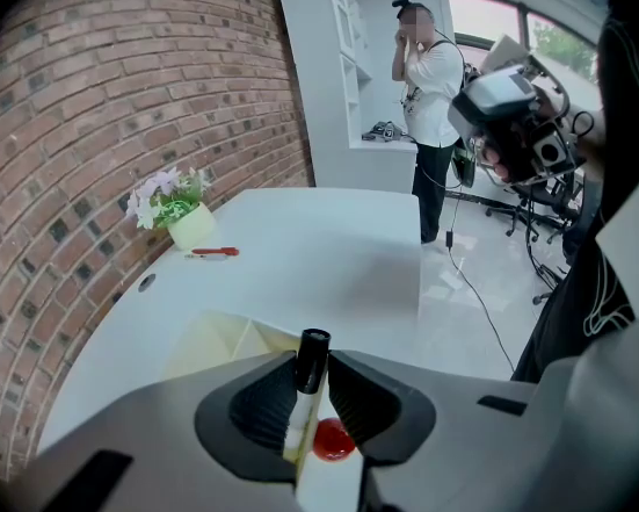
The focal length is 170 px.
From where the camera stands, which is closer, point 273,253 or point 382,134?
point 273,253

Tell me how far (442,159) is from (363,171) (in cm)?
48.4

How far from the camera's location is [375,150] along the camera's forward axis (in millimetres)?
842

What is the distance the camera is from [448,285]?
40.90 inches

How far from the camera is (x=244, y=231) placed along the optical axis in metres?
0.39

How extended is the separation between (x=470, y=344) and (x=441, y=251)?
0.76 metres

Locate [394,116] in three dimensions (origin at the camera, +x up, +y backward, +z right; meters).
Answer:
(1.363, -1.386, 0.734)

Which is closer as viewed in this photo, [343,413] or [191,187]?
[343,413]

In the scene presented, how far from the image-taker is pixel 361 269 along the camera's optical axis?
0.845ft

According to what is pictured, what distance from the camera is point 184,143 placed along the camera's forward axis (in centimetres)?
39.9

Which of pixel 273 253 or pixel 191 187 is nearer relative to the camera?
pixel 273 253

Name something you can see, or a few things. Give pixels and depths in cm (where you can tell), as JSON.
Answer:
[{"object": "black-capped pen", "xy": [311, 347], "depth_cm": 9.7}, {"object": "yellow pen holder", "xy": [219, 337]}]

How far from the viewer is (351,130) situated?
882mm

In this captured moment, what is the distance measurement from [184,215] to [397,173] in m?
0.99

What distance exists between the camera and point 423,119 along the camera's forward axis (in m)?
0.75

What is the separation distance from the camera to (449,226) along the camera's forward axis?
58.08 inches

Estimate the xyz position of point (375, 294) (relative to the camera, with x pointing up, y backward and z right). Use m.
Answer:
(-0.051, -0.224, 0.074)

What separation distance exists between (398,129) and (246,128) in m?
0.87
